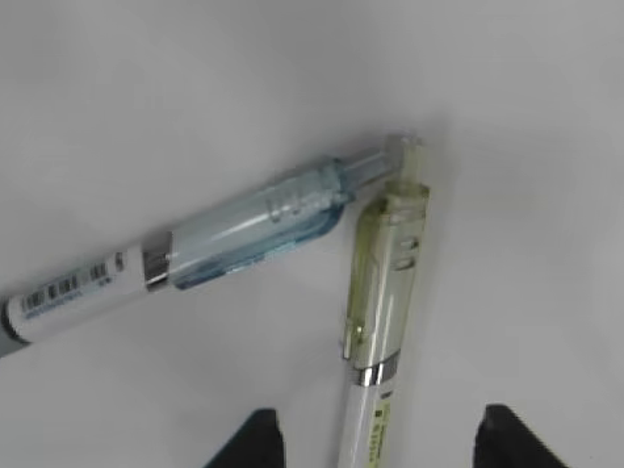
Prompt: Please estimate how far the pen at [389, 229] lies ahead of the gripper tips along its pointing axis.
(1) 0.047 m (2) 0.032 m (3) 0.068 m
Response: (1) 0.047 m

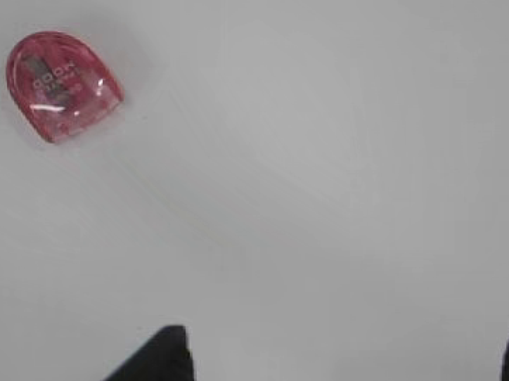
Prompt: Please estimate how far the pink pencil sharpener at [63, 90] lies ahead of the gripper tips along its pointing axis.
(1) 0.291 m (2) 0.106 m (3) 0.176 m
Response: (3) 0.176 m

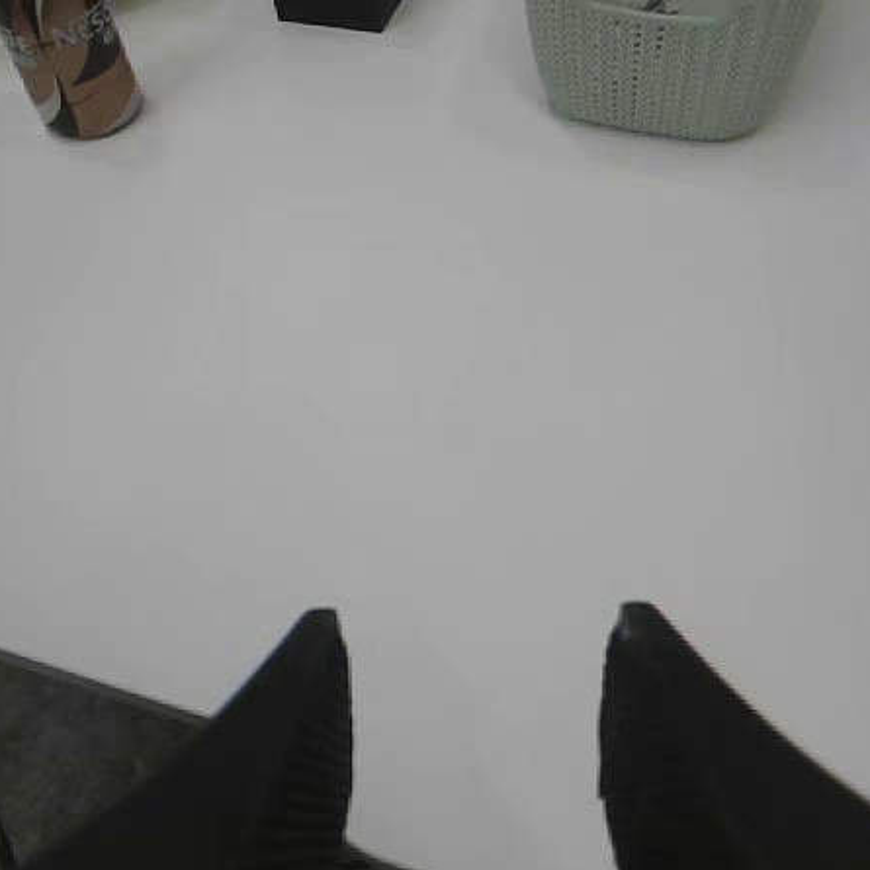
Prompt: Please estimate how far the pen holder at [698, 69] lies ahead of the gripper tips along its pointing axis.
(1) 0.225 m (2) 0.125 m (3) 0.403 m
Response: (3) 0.403 m

